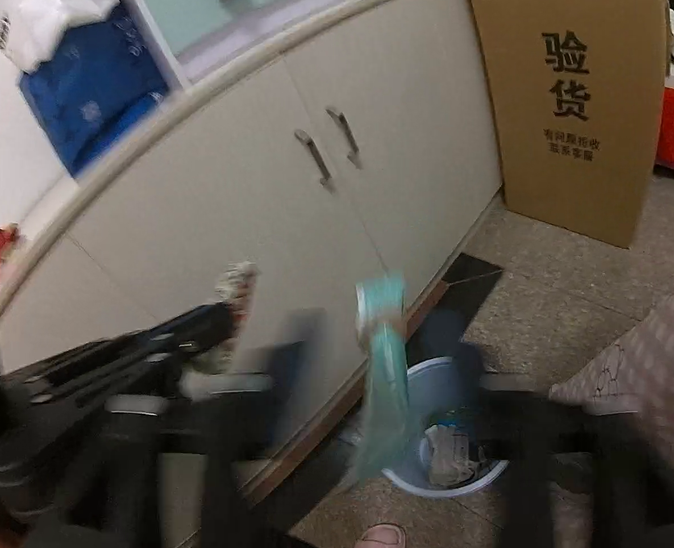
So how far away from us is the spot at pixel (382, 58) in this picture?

20.8 inches

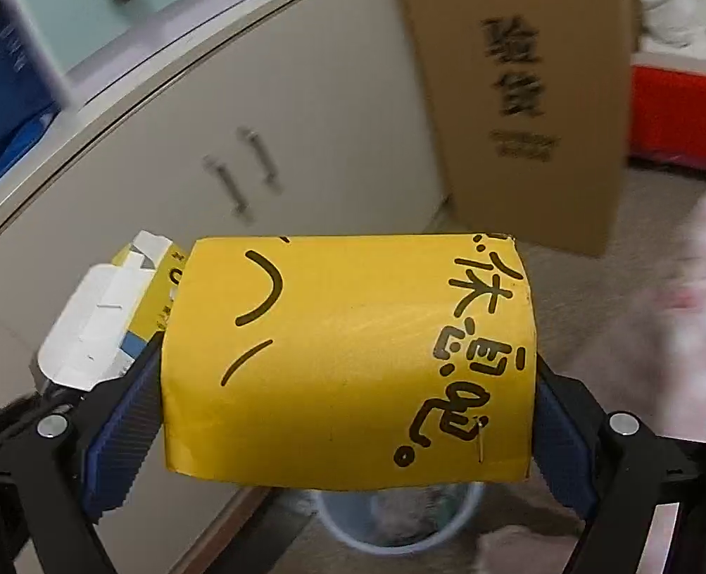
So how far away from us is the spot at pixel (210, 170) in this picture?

21.7 inches

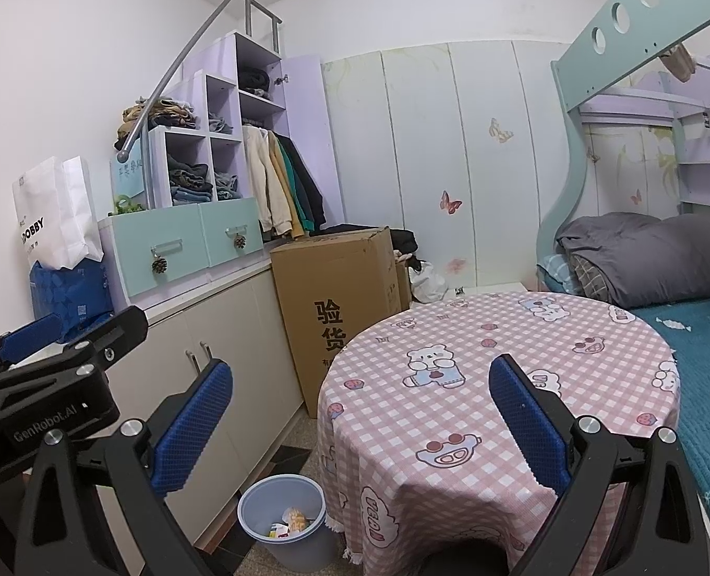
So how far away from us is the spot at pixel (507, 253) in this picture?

66.1 inches

